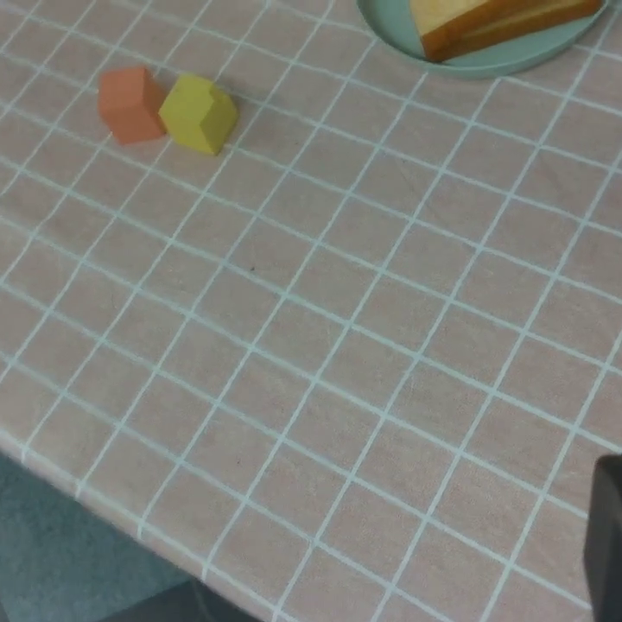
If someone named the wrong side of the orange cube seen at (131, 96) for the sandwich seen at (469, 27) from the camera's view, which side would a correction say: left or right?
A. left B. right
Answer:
B. right
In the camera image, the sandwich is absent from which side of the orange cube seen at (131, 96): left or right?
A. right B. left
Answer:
B. left
